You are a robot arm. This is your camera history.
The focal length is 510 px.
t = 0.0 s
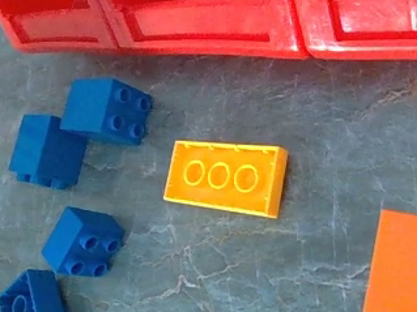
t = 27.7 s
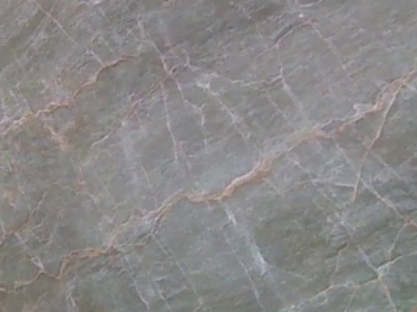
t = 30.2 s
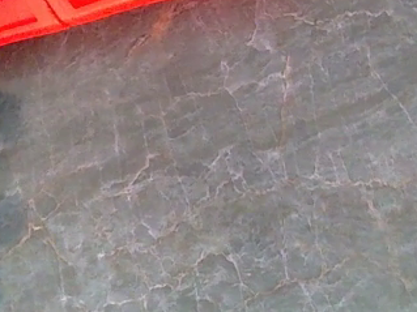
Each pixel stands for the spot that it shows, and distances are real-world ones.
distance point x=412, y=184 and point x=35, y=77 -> about 25.0 cm
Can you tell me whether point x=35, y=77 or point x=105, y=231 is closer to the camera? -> point x=105, y=231
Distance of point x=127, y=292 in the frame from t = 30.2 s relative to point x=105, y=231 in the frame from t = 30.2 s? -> about 3.6 cm
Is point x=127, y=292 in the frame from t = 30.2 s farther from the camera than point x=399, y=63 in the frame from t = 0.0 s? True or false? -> true
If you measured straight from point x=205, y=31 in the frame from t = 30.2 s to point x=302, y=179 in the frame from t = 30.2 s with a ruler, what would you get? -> about 9.2 cm
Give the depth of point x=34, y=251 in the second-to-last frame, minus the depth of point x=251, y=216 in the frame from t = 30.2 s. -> -3.5 cm
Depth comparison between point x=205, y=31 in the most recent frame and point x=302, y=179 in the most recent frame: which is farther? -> point x=205, y=31 in the most recent frame
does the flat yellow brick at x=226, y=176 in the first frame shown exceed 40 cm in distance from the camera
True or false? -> false
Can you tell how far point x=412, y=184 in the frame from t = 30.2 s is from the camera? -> about 18.9 cm
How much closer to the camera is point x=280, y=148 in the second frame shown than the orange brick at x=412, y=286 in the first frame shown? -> 2.4 cm
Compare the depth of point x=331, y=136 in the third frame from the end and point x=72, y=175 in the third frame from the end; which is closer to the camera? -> point x=331, y=136 in the third frame from the end
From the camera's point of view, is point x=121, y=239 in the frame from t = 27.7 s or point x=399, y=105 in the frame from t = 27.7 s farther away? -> point x=121, y=239 in the frame from t = 27.7 s
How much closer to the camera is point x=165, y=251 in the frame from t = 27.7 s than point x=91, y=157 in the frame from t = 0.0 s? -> 16.8 cm
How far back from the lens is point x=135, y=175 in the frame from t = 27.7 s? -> about 16.9 cm
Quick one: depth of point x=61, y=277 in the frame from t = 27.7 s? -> about 18.8 cm
